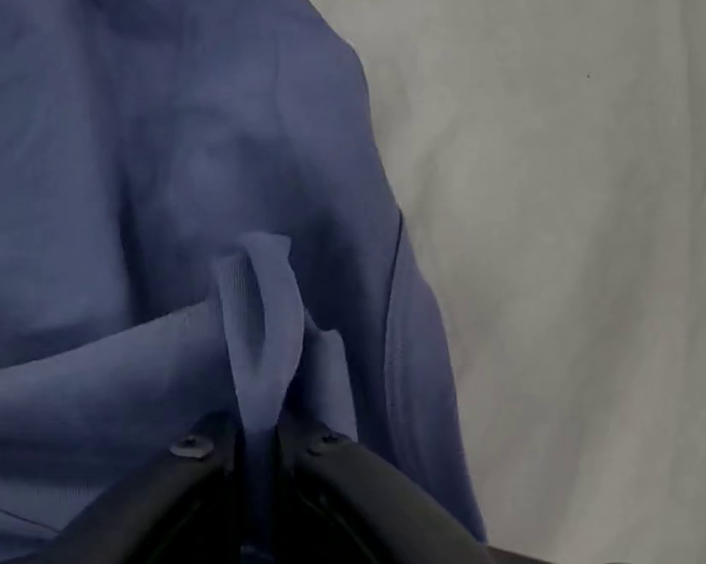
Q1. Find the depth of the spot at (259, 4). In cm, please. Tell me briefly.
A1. Approximately 15.1 centimetres.

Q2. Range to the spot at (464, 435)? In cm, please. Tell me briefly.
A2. Somewhere near 12.9 centimetres.

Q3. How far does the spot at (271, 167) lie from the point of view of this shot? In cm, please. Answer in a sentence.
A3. Its depth is about 13.1 centimetres.

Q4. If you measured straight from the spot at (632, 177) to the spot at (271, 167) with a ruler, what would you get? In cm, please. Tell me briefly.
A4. Approximately 13.4 centimetres.

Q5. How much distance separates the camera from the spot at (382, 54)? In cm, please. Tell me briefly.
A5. Maybe 17.2 centimetres.

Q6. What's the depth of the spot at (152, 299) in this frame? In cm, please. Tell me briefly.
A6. Approximately 12.6 centimetres.

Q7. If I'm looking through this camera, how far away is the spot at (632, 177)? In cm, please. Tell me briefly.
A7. Depth: 16.4 centimetres.

